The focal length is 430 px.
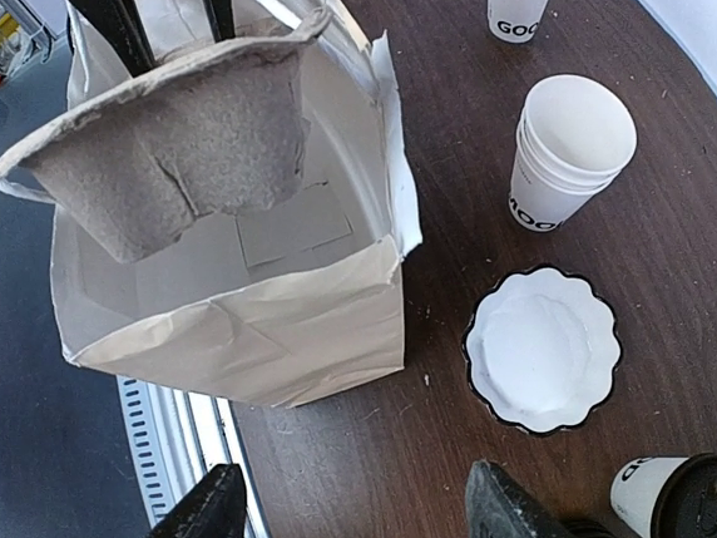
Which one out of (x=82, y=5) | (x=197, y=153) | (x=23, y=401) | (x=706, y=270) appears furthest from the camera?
(x=23, y=401)

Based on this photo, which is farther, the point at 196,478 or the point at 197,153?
the point at 196,478

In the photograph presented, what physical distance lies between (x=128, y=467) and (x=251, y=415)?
0.518 feet

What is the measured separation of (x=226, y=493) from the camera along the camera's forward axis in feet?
0.27

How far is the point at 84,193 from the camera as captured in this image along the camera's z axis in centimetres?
8.7

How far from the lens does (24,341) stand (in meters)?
0.43

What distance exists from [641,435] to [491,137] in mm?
341

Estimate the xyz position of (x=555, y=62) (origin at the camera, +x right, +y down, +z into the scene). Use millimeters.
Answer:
(247, -255, 448)

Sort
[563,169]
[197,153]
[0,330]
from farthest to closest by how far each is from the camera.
1. [0,330]
2. [563,169]
3. [197,153]

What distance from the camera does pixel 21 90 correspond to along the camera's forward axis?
0.59m

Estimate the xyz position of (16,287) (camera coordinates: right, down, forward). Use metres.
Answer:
(-0.469, 0.028, 0.453)

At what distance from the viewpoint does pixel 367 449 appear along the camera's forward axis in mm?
355

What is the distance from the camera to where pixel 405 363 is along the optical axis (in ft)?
1.22

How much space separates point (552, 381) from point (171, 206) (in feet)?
1.13

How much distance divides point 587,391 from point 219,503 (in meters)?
0.34

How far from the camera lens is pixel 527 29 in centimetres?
43.6

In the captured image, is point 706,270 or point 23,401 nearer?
point 706,270

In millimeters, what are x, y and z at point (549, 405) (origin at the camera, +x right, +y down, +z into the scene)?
(168, 120, 335)

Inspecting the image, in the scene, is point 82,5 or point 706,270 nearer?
point 82,5

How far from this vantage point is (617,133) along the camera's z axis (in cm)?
27.0

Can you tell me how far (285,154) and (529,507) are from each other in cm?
9.5

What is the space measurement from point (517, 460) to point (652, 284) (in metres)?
0.22

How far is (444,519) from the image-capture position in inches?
12.89
